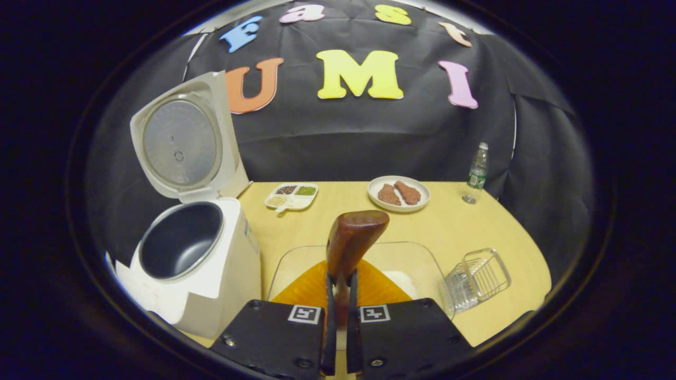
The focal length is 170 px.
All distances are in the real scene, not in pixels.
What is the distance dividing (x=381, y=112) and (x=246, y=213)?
671mm

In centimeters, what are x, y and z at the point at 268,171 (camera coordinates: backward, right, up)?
(-74.4, -33.8, 11.8)

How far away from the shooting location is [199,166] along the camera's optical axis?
22.4 centimetres

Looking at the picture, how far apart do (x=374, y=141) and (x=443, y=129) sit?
348 mm

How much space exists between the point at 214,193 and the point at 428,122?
813mm

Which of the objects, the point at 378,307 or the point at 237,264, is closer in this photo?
the point at 378,307

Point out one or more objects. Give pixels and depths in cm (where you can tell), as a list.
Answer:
- bottle [478,171]: 39.9 cm
- white rice cooker [222,274]: 13.2 cm
- divided tray [292,195]: 55.6 cm
- pale wood table [449,227]: 37.7 cm
- wire chopstick holder [478,277]
- wooden spoon [350,240]: 8.2 cm

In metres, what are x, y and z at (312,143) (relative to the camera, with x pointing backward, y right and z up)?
(-0.690, -0.114, 0.242)

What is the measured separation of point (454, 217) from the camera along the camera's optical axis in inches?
16.13

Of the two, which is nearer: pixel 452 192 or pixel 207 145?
pixel 207 145

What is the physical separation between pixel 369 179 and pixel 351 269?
2.238ft

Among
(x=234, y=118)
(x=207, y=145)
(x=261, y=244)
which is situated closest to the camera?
(x=207, y=145)

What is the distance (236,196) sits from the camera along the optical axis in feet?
1.835

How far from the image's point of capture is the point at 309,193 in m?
0.566

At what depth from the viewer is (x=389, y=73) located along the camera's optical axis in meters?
0.530

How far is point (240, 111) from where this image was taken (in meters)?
0.597

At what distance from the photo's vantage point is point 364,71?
0.537 metres

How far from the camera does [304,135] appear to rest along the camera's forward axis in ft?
2.208
